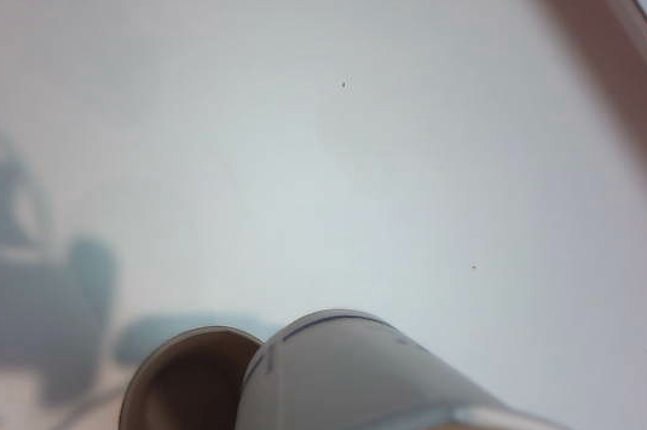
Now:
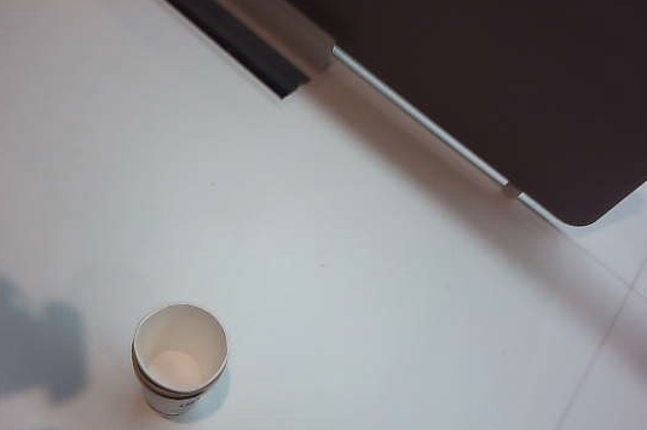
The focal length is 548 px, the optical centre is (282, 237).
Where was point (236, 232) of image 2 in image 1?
[356, 176]
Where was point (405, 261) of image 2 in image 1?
[595, 292]
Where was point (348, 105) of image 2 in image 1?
[582, 6]
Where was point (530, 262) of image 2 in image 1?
out of view
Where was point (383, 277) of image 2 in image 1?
[556, 310]
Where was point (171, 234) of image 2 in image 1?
[255, 153]
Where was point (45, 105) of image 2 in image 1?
out of view
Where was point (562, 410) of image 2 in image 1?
out of view
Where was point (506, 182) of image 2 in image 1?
out of view
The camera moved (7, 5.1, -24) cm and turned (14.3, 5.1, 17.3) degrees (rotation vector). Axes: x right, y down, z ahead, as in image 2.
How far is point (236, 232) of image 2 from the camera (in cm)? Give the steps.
In image 1: (356, 176)
Lens distortion: small
Corrected for the turn = (356, 176) rotated by (-14.3, -5.1, -17.3) degrees = (306, 300)
Disparity in x = 306 − 236 = 70 px
Pixels from centre = 306 − 282 = 24 px
Depth = (focal length × move right − pixels from centre × move ahead) / disparity = (548 × 7 − 24 × (-24)) / 70 = (3836 − (-576)) / 70 = 4412 / 70 = 63.0 cm
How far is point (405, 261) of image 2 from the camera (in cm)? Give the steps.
In image 1: (595, 292)
Lens distortion: small
Corrected for the turn = (595, 292) rotated by (-14.3, -5.1, -17.3) degrees = (566, 338)
Disparity in x = 566 − 405 = 161 px
Pixels from centre = 566 − 282 = 284 px
Depth = (focal length × move right − pixels from centre × move ahead) / disparity = (548 × 7 − 284 × (-24)) / 161 = (3836 − (-6816)) / 161 = 10652 / 161 = 66.2 cm
